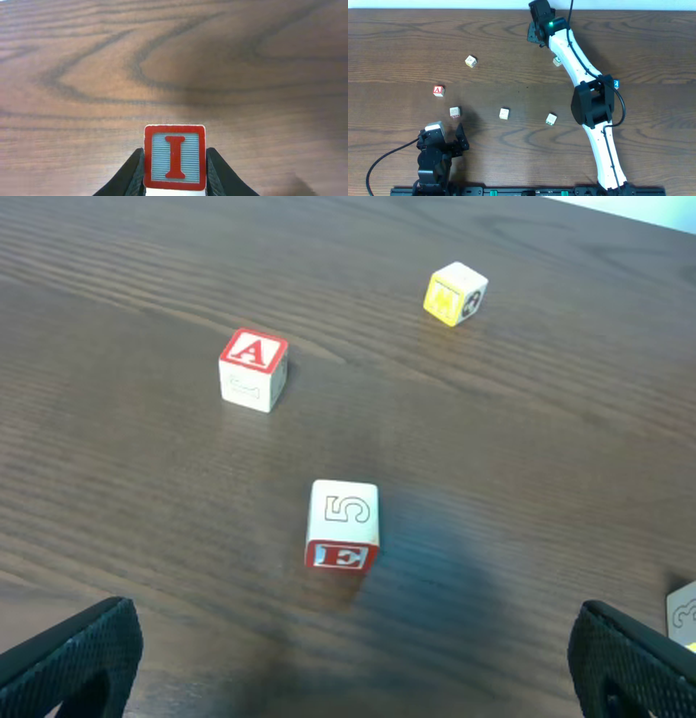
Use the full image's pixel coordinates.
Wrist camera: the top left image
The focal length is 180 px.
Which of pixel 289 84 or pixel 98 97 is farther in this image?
pixel 98 97

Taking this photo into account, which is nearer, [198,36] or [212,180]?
[212,180]

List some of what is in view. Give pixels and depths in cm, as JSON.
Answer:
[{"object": "wooden table", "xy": [162, 65], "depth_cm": 17.1}, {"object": "block", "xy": [174, 158], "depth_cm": 8.2}]

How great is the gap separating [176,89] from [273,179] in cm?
11.5

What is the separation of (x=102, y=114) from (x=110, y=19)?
0.319 feet

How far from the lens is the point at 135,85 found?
172 mm

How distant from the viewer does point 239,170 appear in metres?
0.154

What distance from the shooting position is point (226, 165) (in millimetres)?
71

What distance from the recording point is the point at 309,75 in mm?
154

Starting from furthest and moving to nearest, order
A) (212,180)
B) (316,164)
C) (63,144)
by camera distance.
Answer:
(63,144) → (316,164) → (212,180)

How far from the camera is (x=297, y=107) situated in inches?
6.01

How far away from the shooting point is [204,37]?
0.551 feet

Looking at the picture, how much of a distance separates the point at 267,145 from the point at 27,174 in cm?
23.6

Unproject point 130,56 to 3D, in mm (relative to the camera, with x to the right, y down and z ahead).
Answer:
(-41, -41, 176)

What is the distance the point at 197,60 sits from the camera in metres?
0.167

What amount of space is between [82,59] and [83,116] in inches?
2.32

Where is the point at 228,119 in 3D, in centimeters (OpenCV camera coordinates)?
(5.0, 2.0, 15.9)

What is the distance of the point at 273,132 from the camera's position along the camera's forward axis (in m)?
0.153
